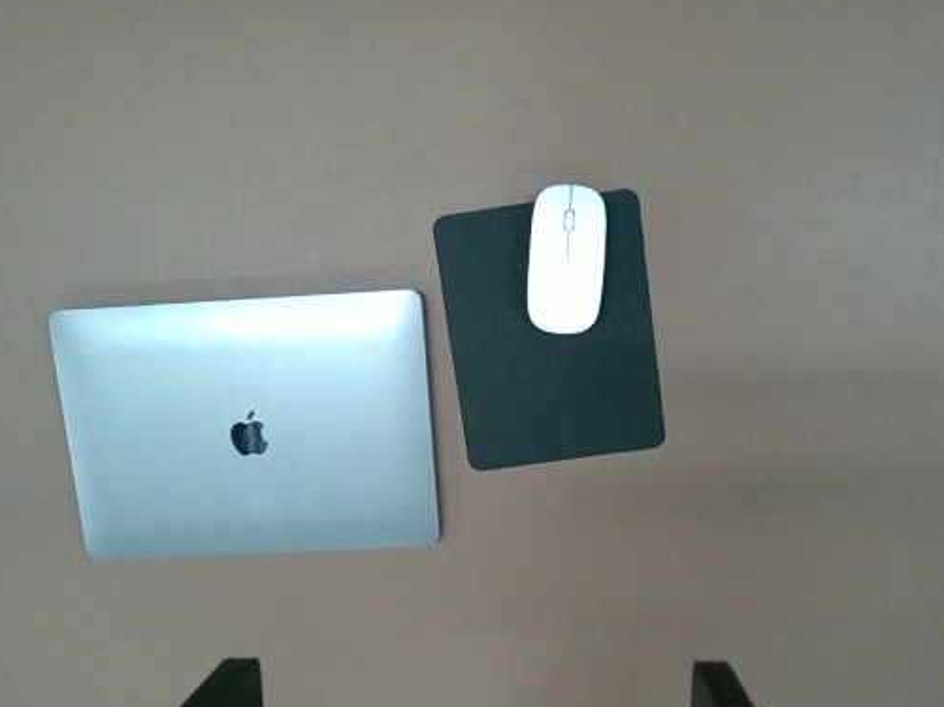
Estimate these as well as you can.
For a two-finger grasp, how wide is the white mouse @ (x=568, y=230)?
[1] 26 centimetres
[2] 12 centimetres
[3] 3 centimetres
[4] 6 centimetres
[4] 6 centimetres
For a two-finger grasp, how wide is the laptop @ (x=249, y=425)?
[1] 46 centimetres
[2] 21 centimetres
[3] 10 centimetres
[2] 21 centimetres
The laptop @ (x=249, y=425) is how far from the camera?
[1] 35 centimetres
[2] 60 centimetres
[2] 60 centimetres
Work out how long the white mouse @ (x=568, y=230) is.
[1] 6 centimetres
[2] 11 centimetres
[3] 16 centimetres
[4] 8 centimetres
[2] 11 centimetres
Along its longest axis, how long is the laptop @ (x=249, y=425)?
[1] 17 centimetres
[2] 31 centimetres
[2] 31 centimetres
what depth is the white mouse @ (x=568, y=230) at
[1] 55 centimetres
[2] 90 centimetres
[1] 55 centimetres
